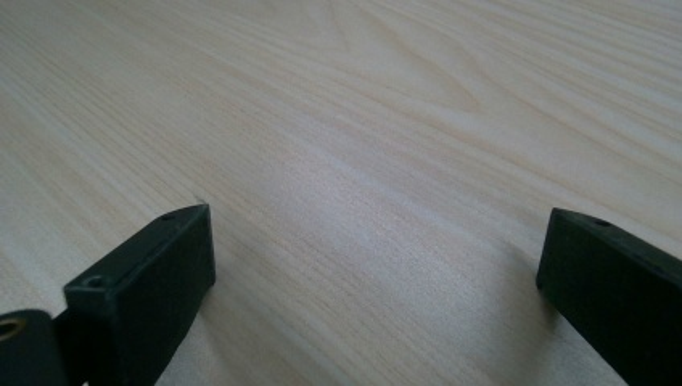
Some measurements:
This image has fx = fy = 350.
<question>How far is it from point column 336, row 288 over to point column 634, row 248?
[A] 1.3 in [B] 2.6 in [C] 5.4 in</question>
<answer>B</answer>
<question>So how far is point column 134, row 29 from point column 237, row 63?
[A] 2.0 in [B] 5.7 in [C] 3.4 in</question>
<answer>A</answer>
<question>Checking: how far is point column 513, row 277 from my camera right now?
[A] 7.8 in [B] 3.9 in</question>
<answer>B</answer>
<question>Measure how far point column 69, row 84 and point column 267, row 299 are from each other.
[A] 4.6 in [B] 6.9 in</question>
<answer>A</answer>
